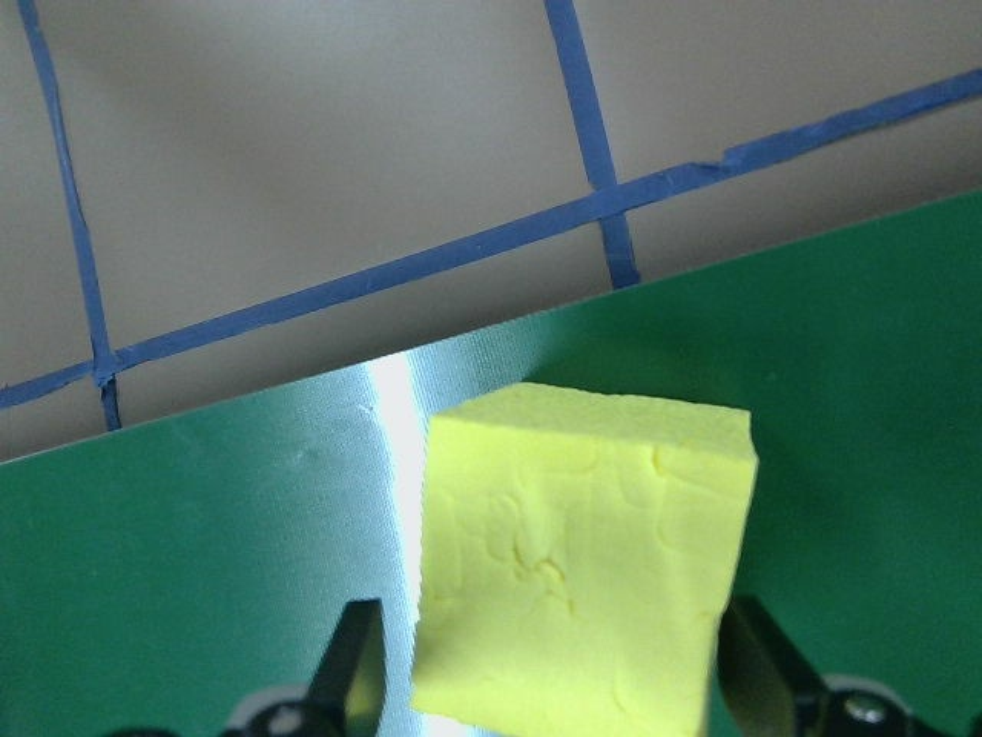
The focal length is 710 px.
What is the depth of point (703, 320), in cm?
17.8
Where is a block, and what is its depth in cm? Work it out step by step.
Position in the image: (577, 559)
Endpoints: (423, 548), (731, 584)
Size in the image = sqrt((731 - 423)**2 + (584 - 548)**2) = 310 px
Physical size ~ 6.0 cm
Depth = focal length * physical size / size in the image = 710 * 6.0 / 310 = 13.7 cm
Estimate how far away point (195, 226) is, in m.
0.311
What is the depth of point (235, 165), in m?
0.303
